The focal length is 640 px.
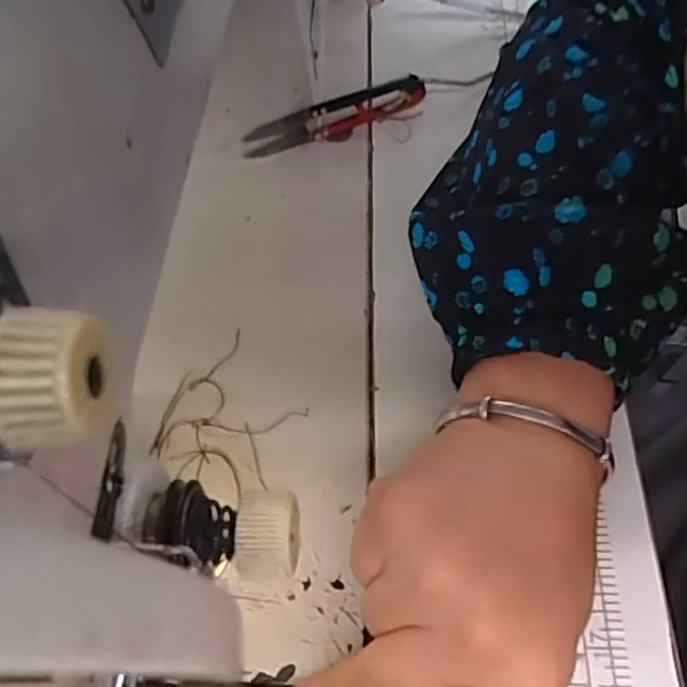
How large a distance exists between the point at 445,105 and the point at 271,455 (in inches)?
8.97

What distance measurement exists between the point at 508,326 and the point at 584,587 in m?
0.091

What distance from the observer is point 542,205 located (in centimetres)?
23.7

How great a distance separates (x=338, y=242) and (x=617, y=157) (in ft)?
0.451

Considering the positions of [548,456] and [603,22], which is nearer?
[548,456]

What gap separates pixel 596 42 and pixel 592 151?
56mm

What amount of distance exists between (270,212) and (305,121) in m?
0.053

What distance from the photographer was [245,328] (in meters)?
0.312

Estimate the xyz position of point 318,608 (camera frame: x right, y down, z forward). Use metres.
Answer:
(-0.010, 0.105, 0.255)

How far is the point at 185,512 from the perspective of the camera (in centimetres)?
14.7

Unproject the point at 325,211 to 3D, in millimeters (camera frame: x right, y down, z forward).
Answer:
(-10, -70, 341)

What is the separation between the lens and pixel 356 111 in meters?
0.356

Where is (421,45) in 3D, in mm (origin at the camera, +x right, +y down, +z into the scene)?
(49, -187, 401)

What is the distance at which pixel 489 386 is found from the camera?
0.759ft

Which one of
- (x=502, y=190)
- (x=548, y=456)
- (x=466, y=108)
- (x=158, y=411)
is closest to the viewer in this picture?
(x=548, y=456)

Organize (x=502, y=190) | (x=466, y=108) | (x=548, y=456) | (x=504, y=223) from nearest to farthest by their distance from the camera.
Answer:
(x=548, y=456), (x=504, y=223), (x=502, y=190), (x=466, y=108)

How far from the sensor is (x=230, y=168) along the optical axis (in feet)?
1.142

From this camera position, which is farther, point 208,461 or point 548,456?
point 208,461

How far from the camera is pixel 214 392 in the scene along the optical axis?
0.298m

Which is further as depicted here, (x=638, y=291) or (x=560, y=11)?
(x=560, y=11)

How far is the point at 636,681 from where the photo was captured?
235 mm

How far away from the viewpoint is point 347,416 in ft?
0.956

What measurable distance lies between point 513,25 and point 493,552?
333mm
